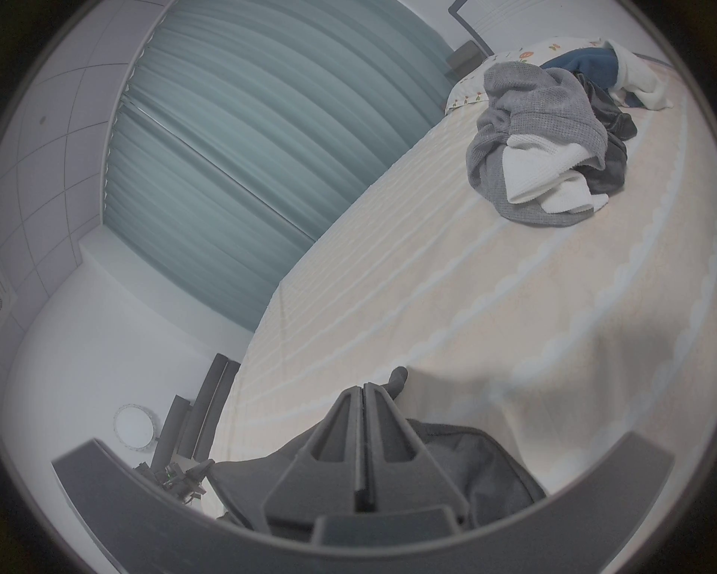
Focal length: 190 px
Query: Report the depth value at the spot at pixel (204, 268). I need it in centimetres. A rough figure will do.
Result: It's about 166cm away.
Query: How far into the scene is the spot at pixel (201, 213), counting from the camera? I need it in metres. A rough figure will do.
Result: Estimated at 1.30m.
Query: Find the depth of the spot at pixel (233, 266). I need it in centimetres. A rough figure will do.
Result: I'd estimate 165cm.
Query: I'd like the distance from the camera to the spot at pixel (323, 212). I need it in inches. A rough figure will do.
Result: Looks like 52in.
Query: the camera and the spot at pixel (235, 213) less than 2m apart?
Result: yes
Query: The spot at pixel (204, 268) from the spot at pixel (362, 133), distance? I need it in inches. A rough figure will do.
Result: Approximately 74in.
